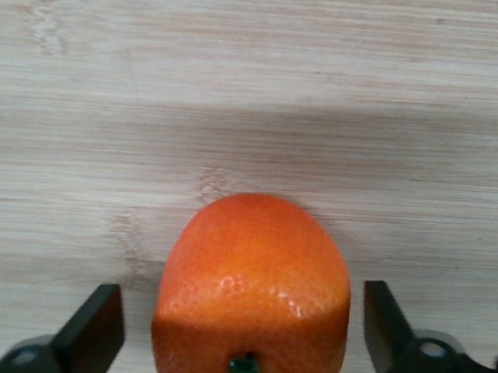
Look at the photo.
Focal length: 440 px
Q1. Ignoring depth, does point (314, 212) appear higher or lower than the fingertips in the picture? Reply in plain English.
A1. Point (314, 212) is higher in the picture.

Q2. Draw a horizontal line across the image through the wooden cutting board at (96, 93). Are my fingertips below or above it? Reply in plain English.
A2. In the image, the fingertips are below the wooden cutting board at (96, 93).

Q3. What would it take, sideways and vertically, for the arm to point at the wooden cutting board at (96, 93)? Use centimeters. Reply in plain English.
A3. 5.3 cm left and 8.2 cm up to line up with the wooden cutting board.

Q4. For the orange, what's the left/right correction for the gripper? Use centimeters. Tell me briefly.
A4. About 0.4 cm right, I think.

